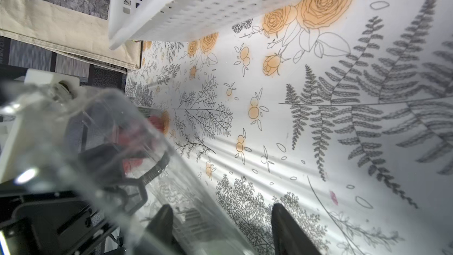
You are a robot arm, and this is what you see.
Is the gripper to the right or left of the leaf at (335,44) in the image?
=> Left
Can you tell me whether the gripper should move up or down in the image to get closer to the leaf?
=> Up
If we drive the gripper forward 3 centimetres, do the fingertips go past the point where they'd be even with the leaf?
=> Nope
